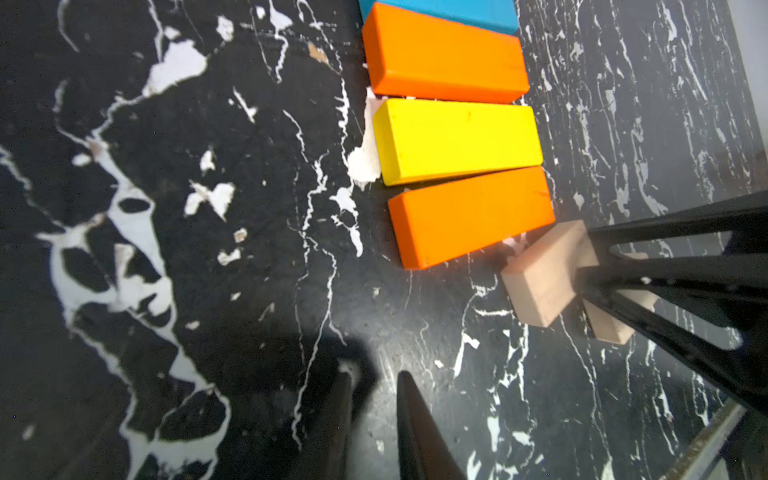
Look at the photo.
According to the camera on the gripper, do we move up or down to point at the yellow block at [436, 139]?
up
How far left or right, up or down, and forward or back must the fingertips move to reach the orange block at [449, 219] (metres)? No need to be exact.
right: 0.03, up: 0.04, forward: 0.04
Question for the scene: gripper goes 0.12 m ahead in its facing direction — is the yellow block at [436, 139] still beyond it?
no
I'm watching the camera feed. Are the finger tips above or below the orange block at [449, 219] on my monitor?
below
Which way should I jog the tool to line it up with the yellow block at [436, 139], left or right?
right
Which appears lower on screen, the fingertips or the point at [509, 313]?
the fingertips
